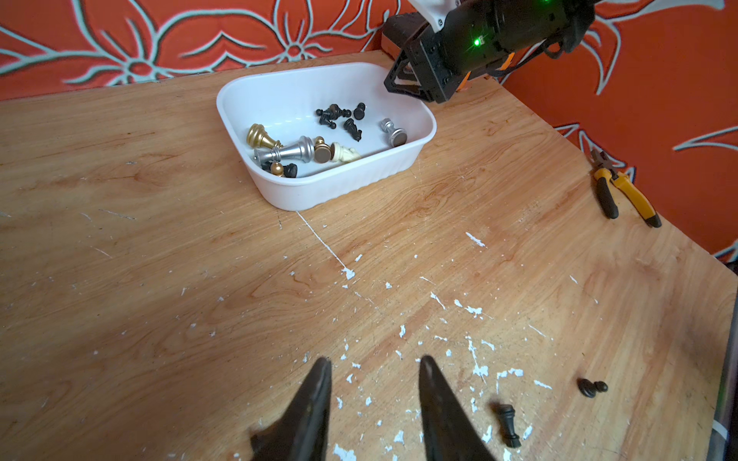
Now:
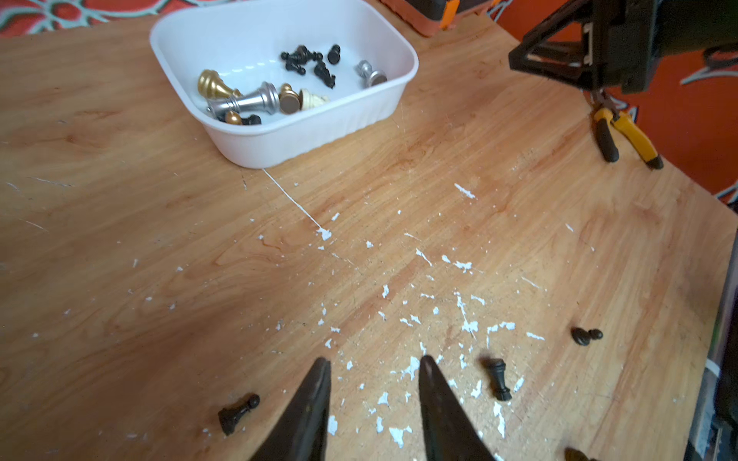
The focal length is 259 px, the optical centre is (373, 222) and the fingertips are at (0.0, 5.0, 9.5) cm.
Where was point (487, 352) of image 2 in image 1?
[497, 397]
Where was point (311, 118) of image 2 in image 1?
[343, 172]
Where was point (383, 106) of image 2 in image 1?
[404, 160]
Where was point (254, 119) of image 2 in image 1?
[292, 167]
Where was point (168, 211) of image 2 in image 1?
[214, 245]
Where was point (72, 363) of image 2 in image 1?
[124, 381]
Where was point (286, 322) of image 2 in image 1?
[312, 355]
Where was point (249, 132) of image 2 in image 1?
[289, 183]
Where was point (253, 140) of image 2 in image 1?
[292, 189]
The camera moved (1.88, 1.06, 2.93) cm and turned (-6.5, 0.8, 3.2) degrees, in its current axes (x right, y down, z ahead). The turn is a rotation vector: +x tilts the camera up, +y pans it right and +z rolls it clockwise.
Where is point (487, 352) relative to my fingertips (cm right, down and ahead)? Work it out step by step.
In image 1: (497, 397)
Lens distortion: small
With the camera's turn undone = (497, 397) rotated by (6.5, -0.8, -3.2) degrees = (493, 350)
Shift in x = 493 - 487 = 6 px, too small to triangulate
Depth by eye ≈ 23.2 cm
Right of the camera ≈ 10.3 cm
Down from the camera ≈ 10.9 cm
Offset = (right, down, depth) - fingertips = (10.3, 10.9, 23.2) - (0.0, 5.0, 9.5) = (10.3, 5.9, 13.7) cm
Would the fingertips close on that exact spot? no
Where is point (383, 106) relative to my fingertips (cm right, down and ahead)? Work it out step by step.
In image 1: (404, 160)
Lens distortion: small, but non-square pixels can throw off triangulation
Depth by eye ≈ 29.7 cm
Right of the camera ≈ 1.2 cm
Down from the camera ≈ -12.5 cm
Offset = (right, down, depth) - fingertips = (1.2, -12.5, 29.7) - (0.0, 5.0, 9.5) = (1.2, -17.5, 20.2) cm
Would the fingertips close on that exact spot? no
